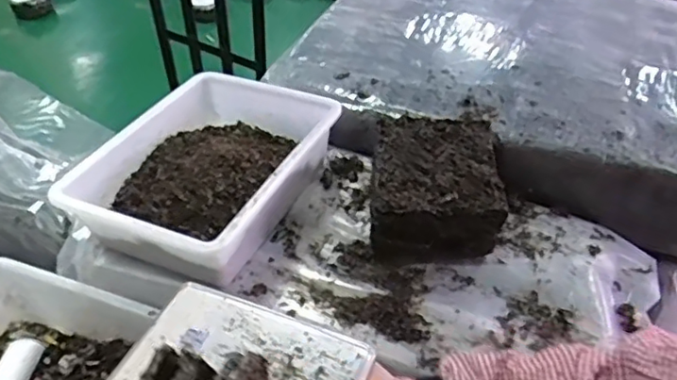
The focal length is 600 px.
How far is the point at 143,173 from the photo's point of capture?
0.904 m

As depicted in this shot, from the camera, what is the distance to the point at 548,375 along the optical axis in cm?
44.8

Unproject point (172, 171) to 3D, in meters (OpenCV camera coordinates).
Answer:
(-0.235, -0.027, 0.871)

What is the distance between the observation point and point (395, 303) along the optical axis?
0.787 metres

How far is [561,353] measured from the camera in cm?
46.4

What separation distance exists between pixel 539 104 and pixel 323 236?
0.431m

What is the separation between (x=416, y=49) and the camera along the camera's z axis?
3.708 ft

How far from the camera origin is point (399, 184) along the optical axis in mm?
827

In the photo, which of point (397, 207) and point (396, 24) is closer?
point (397, 207)

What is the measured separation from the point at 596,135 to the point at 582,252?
0.203 meters

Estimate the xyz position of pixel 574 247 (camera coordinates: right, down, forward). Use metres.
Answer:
(0.343, 0.084, 0.853)

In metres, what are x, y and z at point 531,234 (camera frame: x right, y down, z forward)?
(0.288, 0.066, 0.882)

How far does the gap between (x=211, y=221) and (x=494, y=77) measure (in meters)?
0.566

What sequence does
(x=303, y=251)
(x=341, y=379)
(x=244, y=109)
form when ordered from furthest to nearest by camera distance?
(x=244, y=109) → (x=303, y=251) → (x=341, y=379)

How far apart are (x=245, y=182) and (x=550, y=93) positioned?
545 millimetres

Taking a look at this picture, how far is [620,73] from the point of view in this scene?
1.055m

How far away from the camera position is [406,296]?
2.640ft

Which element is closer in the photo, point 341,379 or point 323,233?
point 341,379

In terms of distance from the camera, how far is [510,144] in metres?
0.936

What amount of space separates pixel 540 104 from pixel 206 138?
0.552 meters

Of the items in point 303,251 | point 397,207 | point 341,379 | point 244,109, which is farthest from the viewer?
point 244,109

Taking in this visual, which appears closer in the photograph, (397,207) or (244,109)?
(397,207)

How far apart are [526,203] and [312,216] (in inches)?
13.35
